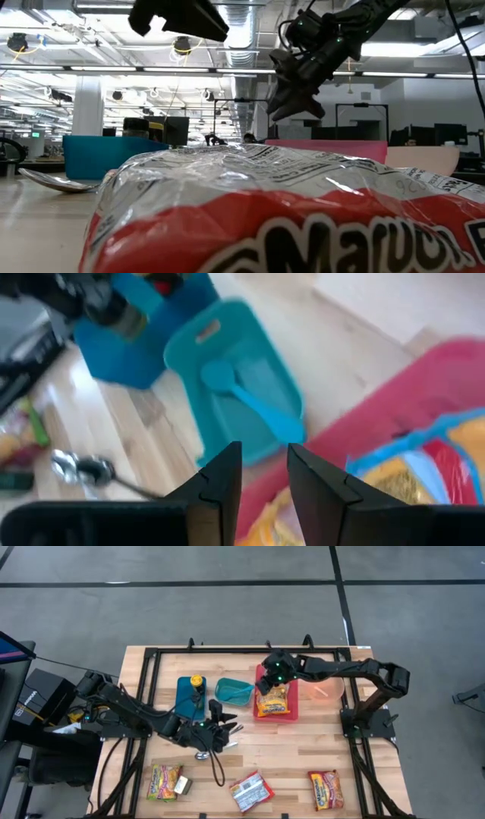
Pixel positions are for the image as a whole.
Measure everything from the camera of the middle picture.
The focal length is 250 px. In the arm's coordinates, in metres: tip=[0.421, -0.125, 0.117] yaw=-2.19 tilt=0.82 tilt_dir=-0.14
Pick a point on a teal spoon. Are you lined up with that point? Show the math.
Teal spoon: at (250, 397)
Spot straight below the gripper: (318, 475)
Gap right in the picture ≈ -0.044 m
Gap up in the picture ≈ 0.065 m
Picture right, in the arm's axes = (cos(yaw), sin(yaw)) = (cos(-2.19), sin(-2.19)) = (-0.580, -0.814)
Picture up, in the arm's axes = (-sin(yaw), cos(yaw)) = (0.814, -0.580)
Move = gap right · picture right + gap up · picture up = -0.044 · (-0.580, -0.814) + 0.065 · (0.814, -0.580) = (0.078, -0.002) m
Target = tip + move = (0.421, -0.125) + (0.078, -0.002) = (0.499, -0.127) m
Length of the move = √(0.078² + (-0.002)²) = 0.078 m
Lined up (within 0.02 m)? 0.078 ≥ 0.02, so no
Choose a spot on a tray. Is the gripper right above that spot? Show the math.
Tray: at (424, 386)
Spot straight below the gripper: (318, 475)
Gap right in the picture ≈ 0.083 m
Gap up in the picture ≈ 0.052 m
Picture right, in the arm's axes = (cos(yaw), sin(yaw)) = (cos(-2.19), sin(-2.19)) = (-0.580, -0.814)
Picture up, in the arm's axes = (-sin(yaw), cos(yaw)) = (0.814, -0.580)
Move = gap right · picture right + gap up · picture up = 0.083 · (-0.580, -0.814) + 0.052 · (0.814, -0.580) = (-0.006, -0.098) m
Target = tip + move = (0.421, -0.125) + (-0.006, -0.098) = (0.415, -0.223) m
Length of the move = √((-0.006)² + (-0.098)²) = 0.098 m
Lined up (within 0.02 m)? 0.098 ≥ 0.02, so no
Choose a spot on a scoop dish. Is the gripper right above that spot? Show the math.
Scoop dish: at (246, 436)
Spot straight below the gripper: (318, 475)
Gap right in the picture ≈ -0.067 m
Gap up in the picture ≈ 0.041 m
Picture right, in the arm's axes = (cos(yaw), sin(yaw)) = (cos(-2.19), sin(-2.19)) = (-0.580, -0.814)
Picture up, in the arm's axes = (-sin(yaw), cos(yaw)) = (0.814, -0.580)
Move = gap right · picture right + gap up · picture up = -0.067 · (-0.580, -0.814) + 0.041 · (0.814, -0.580) = (0.072, 0.031) m
Target = tip + move = (0.421, -0.125) + (0.072, 0.031) = (0.493, -0.094) m
Length of the move = √(0.072² + 0.031²) = 0.078 m
Lined up (within 0.02 m)? 0.078 ≥ 0.02, so no
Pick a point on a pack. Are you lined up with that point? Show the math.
Pack: at (424, 471)
Spot straight below the gripper: (318, 475)
Gap right in the picture ≈ 0.070 m
Gap up in the picture ≈ -0.004 m
Picture right, in the arm's axes = (cos(yaw), sin(yaw)) = (cos(-2.19), sin(-2.19)) = (-0.580, -0.814)
Picture up, in the arm's axes = (-sin(yaw), cos(yaw)) = (0.814, -0.580)
Move = gap right · picture right + gap up · picture up = 0.070 · (-0.580, -0.814) + (-0.004) · (0.814, -0.580) = (-0.044, -0.055) m
Target = tip + move = (0.421, -0.125) + (-0.044, -0.055) = (0.377, -0.180) m
Length of the move = √((-0.044)² + (-0.055)²) = 0.070 m
Lined up (within 0.02 m)? 0.070 ≥ 0.02, so no
